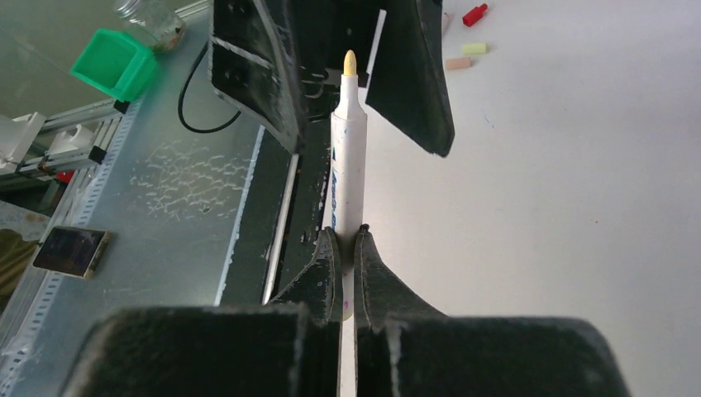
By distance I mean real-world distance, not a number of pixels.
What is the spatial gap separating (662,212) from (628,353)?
0.402 feet

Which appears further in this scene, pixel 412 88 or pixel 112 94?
pixel 112 94

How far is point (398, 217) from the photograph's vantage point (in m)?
0.391

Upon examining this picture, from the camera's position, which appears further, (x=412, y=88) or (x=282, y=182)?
(x=282, y=182)

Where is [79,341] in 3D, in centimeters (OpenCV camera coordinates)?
(-38.3, 20.0, 49.3)

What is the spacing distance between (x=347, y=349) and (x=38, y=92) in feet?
5.539

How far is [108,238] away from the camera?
22.31 inches

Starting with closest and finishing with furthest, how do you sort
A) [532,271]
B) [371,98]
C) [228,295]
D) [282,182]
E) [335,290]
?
[335,290] < [371,98] < [532,271] < [228,295] < [282,182]

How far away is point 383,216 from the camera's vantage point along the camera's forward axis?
1.310ft

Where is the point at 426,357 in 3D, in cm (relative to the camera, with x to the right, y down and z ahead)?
(0.7, 1.4, 3.2)

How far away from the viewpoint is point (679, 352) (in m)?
0.257

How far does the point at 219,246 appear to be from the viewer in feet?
1.540

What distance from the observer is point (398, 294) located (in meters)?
0.085

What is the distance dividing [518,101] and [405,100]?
0.275m

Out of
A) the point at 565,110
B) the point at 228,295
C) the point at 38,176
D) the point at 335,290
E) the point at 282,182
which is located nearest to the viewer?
the point at 335,290

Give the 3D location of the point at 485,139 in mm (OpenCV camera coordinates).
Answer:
(145, -65, 392)

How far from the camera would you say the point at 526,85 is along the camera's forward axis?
15.81 inches

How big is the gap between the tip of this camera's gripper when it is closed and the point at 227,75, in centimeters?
9.7

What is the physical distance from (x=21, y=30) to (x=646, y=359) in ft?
5.316

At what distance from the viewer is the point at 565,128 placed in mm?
362

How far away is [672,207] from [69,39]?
1.456m

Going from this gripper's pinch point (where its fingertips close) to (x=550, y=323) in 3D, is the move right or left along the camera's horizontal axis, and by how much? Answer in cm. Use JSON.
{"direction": "right", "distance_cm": 2.1}

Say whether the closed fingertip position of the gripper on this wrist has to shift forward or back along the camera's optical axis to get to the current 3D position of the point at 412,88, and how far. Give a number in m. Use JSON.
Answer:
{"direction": "forward", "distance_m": 0.024}

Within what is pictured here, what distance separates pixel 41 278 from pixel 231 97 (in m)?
0.659

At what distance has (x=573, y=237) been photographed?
31.6cm

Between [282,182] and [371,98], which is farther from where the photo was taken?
[282,182]

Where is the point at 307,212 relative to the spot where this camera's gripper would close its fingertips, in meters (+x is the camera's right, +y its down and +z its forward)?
(-0.056, 0.001, 0.292)
